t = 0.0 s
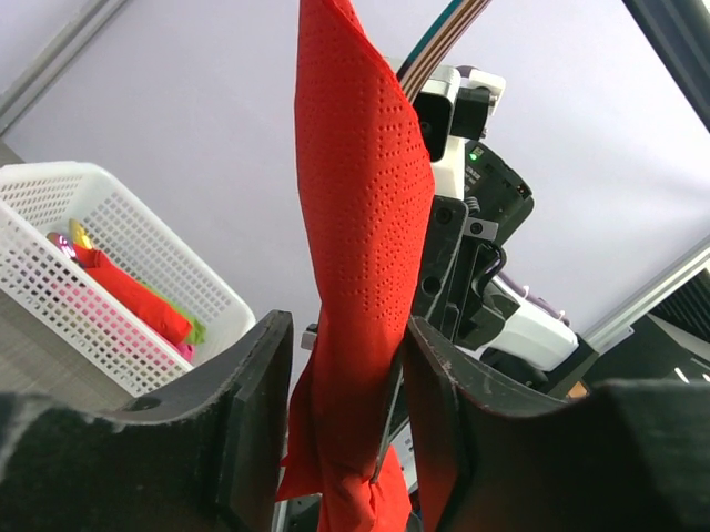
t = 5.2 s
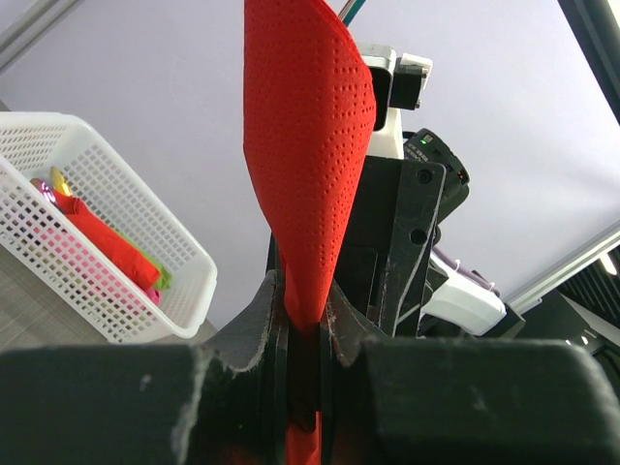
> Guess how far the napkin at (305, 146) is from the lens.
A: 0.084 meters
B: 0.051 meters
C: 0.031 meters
A
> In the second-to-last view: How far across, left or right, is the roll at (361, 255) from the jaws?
Right by 0.004 meters.
